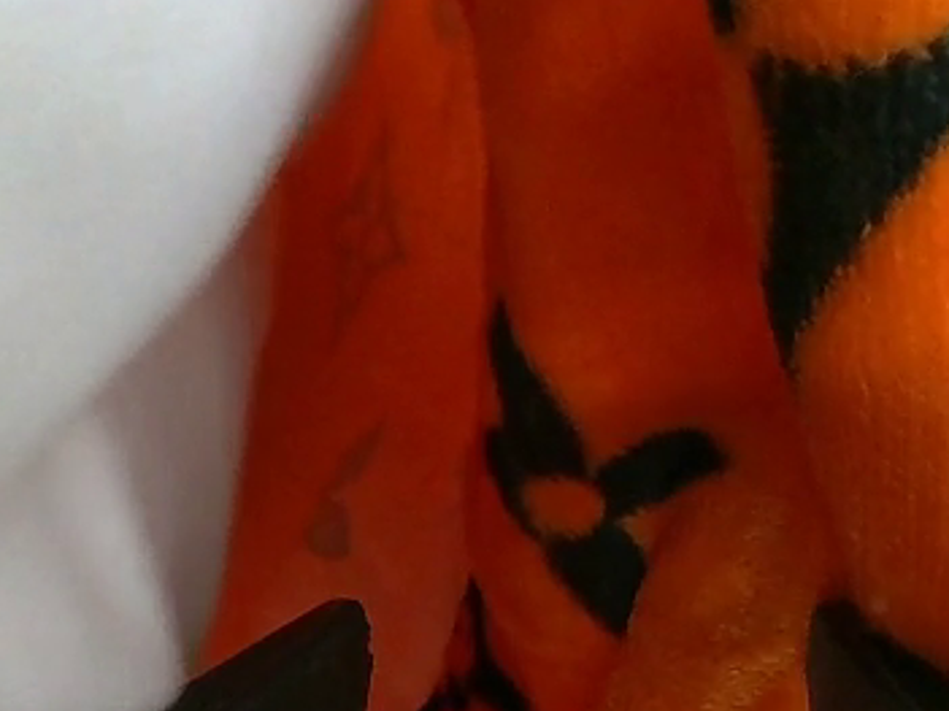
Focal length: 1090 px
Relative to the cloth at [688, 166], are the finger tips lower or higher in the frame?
lower
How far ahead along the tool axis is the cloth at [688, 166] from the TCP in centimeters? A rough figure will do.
about 3 cm
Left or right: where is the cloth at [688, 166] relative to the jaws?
right
